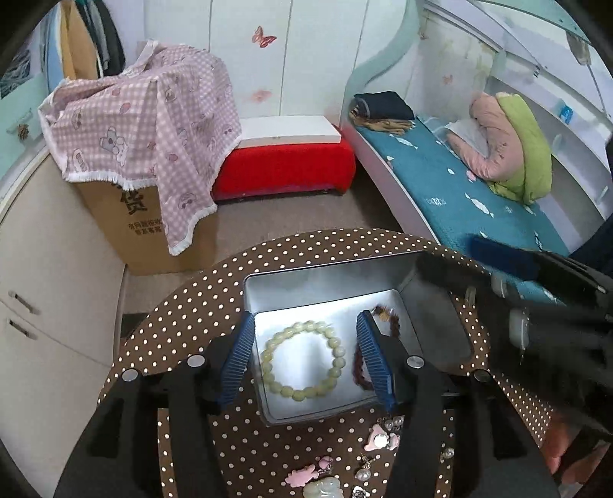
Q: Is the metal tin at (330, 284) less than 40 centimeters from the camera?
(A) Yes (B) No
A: (A) Yes
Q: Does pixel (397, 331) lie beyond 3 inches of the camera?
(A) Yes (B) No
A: (A) Yes
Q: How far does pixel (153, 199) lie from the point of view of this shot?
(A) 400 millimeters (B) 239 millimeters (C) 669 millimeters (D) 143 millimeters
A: (C) 669 millimeters
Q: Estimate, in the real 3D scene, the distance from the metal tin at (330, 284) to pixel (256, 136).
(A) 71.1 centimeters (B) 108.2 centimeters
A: (B) 108.2 centimeters
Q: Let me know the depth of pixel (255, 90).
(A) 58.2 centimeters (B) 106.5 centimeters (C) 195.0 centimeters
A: (B) 106.5 centimeters
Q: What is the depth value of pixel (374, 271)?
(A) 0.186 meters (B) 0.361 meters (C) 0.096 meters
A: (A) 0.186 meters
